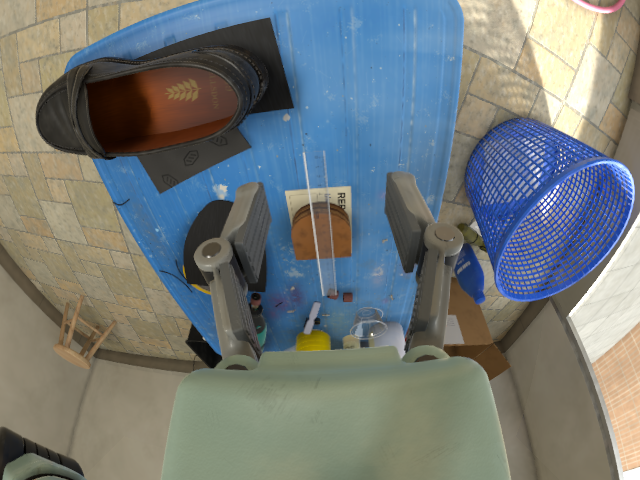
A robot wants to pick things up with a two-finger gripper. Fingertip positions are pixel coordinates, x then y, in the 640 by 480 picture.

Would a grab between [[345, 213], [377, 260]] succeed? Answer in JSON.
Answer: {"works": false, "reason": "finger_hits_object"}

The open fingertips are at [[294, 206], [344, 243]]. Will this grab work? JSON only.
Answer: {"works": false, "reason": "finger_hits_object"}

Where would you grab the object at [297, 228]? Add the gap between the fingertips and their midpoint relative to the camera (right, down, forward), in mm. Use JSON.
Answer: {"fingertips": [[283, 230], [358, 225]], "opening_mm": 86, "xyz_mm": [1, -14, 332]}

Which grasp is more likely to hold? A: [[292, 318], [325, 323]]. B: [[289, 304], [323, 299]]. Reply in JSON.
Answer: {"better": "A", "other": "slips"}

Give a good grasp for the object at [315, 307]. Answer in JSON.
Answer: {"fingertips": [[301, 313], [322, 316]]}

